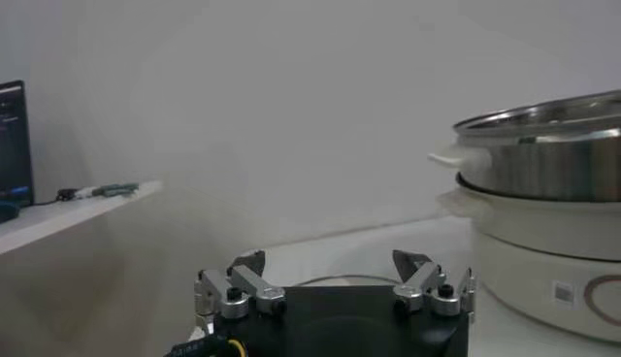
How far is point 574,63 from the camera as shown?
643 millimetres

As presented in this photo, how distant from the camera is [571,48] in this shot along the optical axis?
63.8 centimetres

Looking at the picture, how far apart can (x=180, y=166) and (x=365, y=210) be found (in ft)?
1.418

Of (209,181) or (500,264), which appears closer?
(500,264)

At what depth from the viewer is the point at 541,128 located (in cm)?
28.8

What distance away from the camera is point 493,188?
1.155 ft

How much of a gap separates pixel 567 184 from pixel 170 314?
33.56 inches

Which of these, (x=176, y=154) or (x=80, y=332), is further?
(x=80, y=332)

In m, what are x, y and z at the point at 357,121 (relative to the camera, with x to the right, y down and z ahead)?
(0.095, -0.129, 0.689)

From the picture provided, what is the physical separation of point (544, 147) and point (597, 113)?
0.898 ft

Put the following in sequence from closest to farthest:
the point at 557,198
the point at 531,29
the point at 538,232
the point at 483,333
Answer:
the point at 557,198 < the point at 538,232 < the point at 483,333 < the point at 531,29

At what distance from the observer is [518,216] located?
0.330 metres

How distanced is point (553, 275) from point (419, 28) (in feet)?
1.721

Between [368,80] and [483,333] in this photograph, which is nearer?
[483,333]

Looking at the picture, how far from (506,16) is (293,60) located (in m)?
0.437

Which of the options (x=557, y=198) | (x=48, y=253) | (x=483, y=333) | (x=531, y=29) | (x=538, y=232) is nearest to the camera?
(x=557, y=198)

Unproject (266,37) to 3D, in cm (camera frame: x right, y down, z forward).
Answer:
(-9.8, -30.0, 66.2)

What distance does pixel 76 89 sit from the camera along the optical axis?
69.8 centimetres

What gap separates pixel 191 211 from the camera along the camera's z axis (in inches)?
29.33

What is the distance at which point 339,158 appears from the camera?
0.707 m

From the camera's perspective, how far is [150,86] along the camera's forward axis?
0.690 meters

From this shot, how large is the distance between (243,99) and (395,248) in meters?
0.442

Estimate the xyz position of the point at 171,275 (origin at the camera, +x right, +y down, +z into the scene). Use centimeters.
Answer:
(-35.0, 23.2, 78.0)
